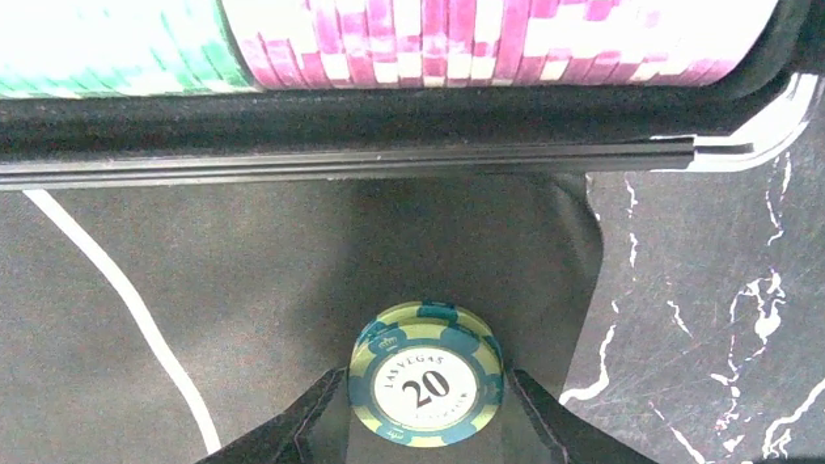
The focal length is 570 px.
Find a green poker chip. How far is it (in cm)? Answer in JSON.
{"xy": [427, 365], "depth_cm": 14.1}
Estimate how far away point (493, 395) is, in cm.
14.5
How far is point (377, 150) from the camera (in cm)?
8.8
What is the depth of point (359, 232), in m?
0.134
